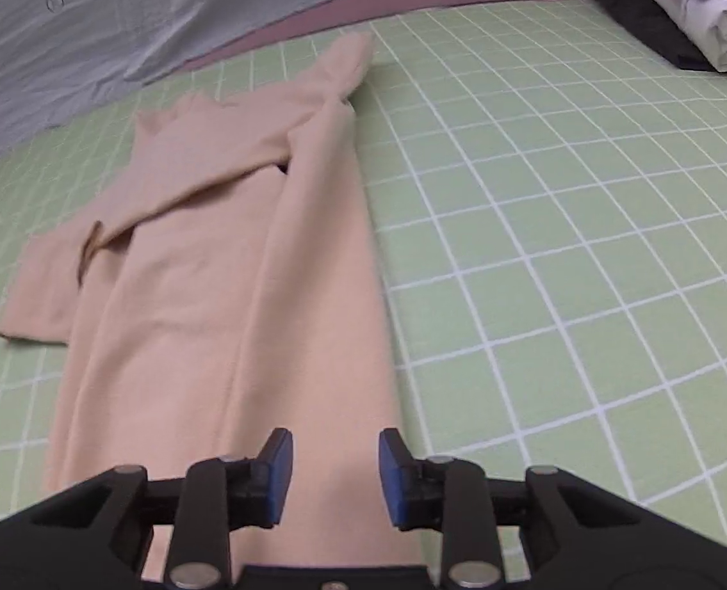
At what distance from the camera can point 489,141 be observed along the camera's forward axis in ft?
1.056

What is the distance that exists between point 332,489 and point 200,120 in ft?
1.012

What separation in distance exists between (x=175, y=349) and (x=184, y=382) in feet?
0.071

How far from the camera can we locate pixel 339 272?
0.838ft

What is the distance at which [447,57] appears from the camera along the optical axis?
431 mm

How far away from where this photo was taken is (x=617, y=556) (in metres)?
0.054

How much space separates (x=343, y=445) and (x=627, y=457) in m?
0.121

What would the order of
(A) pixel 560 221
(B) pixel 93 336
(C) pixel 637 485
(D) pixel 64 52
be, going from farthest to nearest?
(D) pixel 64 52 > (A) pixel 560 221 > (B) pixel 93 336 > (C) pixel 637 485

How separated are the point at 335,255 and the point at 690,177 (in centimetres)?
25.1

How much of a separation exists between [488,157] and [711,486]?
24.3 centimetres

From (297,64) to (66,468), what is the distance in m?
0.453

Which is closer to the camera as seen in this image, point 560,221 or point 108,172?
point 560,221

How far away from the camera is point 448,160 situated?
31.3cm

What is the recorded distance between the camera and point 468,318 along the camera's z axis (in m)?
0.227

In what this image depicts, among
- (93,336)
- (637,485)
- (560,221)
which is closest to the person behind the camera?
(637,485)

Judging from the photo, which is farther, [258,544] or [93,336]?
[93,336]

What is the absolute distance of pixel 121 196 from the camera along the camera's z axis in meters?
0.325

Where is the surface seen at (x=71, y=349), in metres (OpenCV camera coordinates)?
(-0.160, 0.028, 0.225)

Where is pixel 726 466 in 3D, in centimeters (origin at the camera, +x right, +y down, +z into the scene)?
(15.9, 7.1, 15.3)

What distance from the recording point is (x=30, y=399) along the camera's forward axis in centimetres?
24.1

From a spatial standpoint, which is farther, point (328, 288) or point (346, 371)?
point (328, 288)

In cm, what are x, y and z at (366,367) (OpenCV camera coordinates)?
(0.2, 3.3, 21.5)

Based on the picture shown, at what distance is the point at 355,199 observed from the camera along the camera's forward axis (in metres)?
0.290
